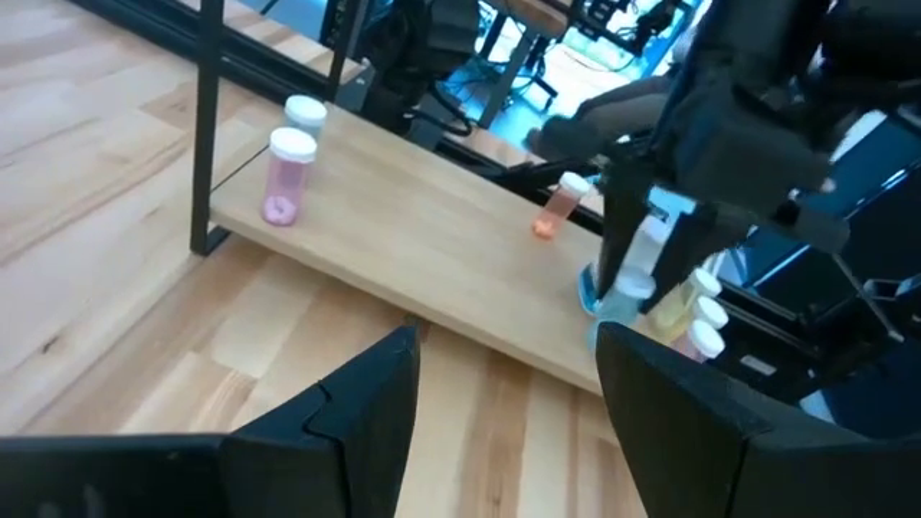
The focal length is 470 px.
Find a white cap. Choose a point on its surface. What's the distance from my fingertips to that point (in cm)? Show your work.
Where the fingertips would meet: pixel (508, 345), depth ≈ 11.0 cm
White cap: pixel (292, 144), depth ≈ 27.5 cm
Forward = object depth - fingertip depth = 27.5 - 11.0 = 16.5 cm
Right of the fingertips ≈ -11.2 cm
Down from the fingertips ≈ -8.9 cm
Total distance = √(forward² + right² + down²) = √(16.5² + (-11.2)² + (-8.9)²) = 21.8 cm
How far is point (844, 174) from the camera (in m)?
2.373
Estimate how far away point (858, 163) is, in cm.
232.0
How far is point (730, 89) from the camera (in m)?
0.241
